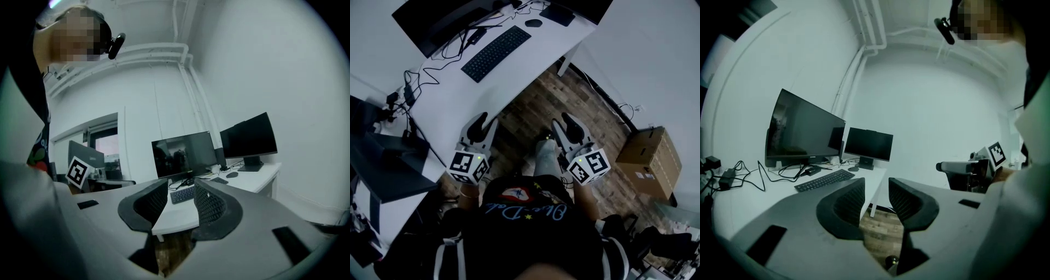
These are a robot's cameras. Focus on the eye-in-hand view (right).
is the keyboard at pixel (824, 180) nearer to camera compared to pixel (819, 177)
Yes
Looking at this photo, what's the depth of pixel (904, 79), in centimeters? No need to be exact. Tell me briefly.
Roughly 124 centimetres from the viewpoint.
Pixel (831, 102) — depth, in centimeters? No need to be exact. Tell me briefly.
About 87 centimetres from the camera.
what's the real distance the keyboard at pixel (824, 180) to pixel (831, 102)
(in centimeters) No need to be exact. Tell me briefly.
Around 86 centimetres.
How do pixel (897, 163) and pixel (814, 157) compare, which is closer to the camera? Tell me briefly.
Pixel (814, 157).
